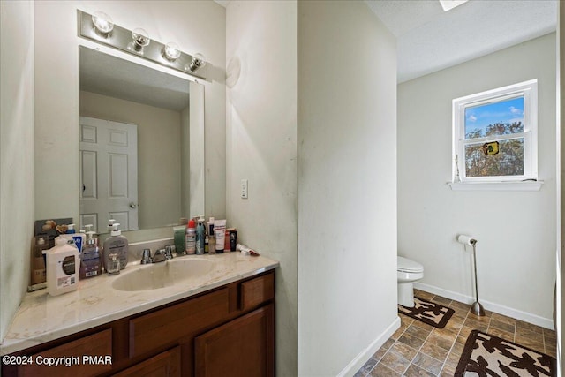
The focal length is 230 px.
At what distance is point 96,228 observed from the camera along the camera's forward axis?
3.85 ft

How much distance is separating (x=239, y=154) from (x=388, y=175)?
121cm

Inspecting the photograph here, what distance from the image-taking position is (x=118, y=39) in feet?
4.06

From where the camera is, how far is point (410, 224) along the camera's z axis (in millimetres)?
2768

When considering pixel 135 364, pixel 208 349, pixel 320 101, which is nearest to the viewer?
pixel 135 364

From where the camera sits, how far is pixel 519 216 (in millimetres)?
2047

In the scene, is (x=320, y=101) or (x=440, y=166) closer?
(x=320, y=101)

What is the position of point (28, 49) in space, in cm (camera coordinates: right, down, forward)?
(-103, -56, 93)

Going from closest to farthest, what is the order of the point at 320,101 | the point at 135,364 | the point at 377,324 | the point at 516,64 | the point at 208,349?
1. the point at 135,364
2. the point at 208,349
3. the point at 320,101
4. the point at 377,324
5. the point at 516,64

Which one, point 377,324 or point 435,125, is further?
point 435,125

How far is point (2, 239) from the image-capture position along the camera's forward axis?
64 centimetres

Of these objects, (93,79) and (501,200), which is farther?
(501,200)

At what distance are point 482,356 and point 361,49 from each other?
90.8 inches

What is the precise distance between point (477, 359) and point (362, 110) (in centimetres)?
190

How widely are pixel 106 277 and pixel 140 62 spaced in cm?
116

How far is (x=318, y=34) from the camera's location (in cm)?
126

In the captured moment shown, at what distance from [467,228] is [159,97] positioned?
9.68ft

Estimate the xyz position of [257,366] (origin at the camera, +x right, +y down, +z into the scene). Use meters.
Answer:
(-0.13, 0.92, 1.19)

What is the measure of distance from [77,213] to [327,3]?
172 centimetres

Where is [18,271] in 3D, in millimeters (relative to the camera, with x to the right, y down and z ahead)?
(-915, 288, 799)

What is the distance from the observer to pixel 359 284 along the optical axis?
158cm

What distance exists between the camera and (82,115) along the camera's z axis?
3.72 feet

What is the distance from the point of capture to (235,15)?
1563 mm
